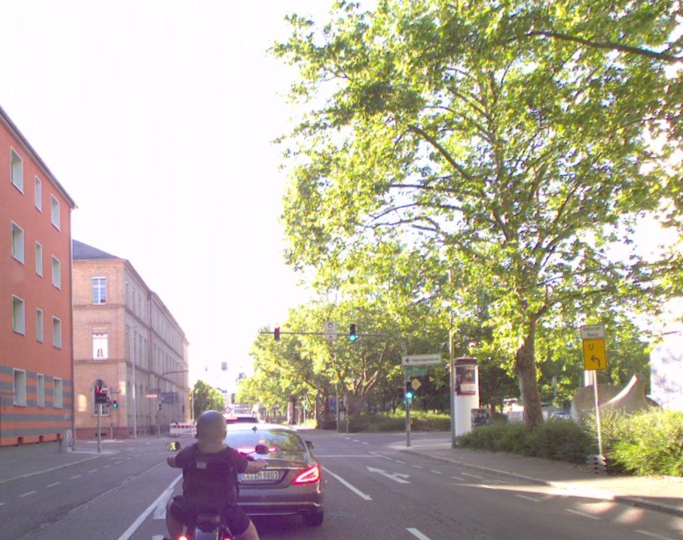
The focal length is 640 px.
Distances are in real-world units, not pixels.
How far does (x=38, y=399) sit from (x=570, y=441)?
19.6m

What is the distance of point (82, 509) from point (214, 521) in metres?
6.87

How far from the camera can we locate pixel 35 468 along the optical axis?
709 inches

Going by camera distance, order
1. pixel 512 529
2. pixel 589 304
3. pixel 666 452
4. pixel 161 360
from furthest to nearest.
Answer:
pixel 161 360 → pixel 589 304 → pixel 666 452 → pixel 512 529

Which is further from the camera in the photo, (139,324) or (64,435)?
(139,324)

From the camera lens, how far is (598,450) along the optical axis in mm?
16358

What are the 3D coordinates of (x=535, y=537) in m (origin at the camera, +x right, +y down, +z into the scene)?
(2.40, 3.28, 7.95)

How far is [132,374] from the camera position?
48.8m

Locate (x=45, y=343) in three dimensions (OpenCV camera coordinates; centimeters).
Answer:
(-1279, 294, 2574)

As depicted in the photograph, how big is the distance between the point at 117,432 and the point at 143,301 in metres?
15.4

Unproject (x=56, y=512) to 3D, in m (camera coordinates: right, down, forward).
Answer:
(-4.82, 3.94, 9.56)

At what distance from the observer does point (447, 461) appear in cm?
2150

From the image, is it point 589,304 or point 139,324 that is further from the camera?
point 139,324

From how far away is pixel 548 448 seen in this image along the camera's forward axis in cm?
1891

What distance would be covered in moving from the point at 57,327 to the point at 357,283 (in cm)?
1395

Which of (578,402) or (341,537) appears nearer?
(341,537)

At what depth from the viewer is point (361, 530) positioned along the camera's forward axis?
806cm

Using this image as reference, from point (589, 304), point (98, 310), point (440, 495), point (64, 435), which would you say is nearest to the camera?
point (440, 495)

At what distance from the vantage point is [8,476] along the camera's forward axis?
1557cm

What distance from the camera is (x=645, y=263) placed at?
64.5ft

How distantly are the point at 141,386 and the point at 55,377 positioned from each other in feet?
88.1

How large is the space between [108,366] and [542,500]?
133ft

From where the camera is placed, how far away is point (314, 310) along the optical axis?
177 ft
